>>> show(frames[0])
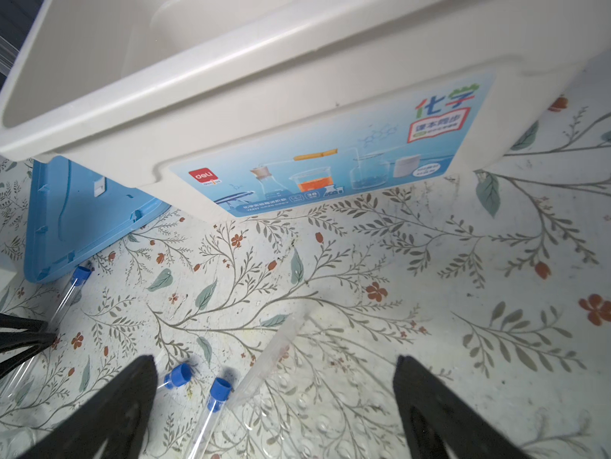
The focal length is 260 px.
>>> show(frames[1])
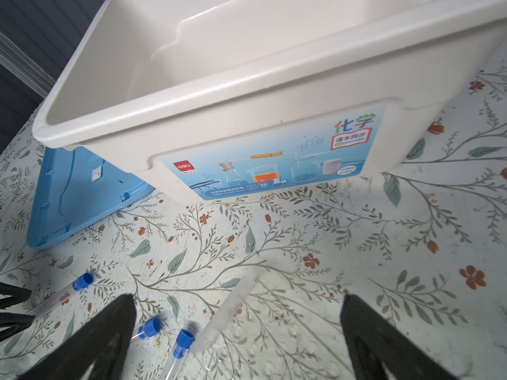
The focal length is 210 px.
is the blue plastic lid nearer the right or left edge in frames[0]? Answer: left
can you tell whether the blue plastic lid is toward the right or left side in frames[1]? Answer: left
